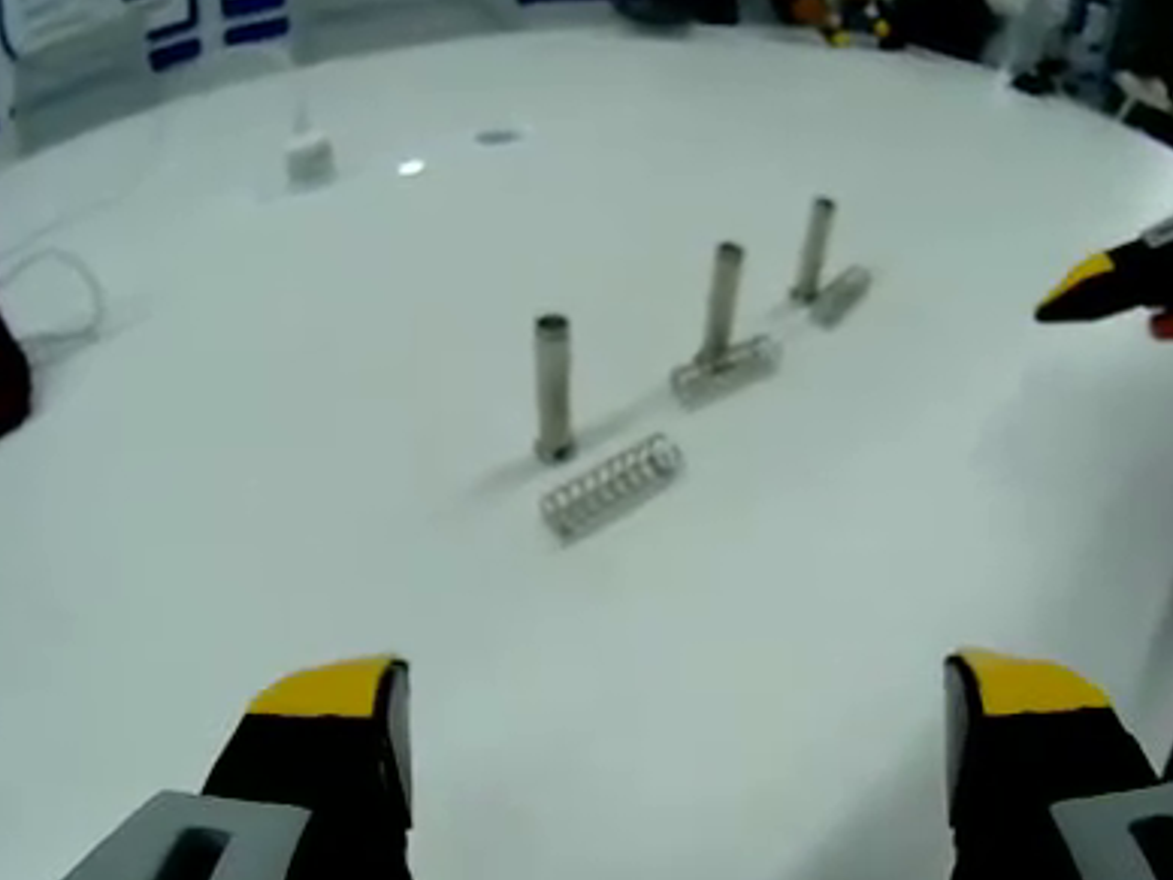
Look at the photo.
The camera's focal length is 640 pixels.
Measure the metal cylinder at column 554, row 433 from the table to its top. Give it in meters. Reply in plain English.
Its top is 0.058 metres up.
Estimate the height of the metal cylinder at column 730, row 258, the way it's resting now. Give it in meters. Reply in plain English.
It stands 0.055 metres high.
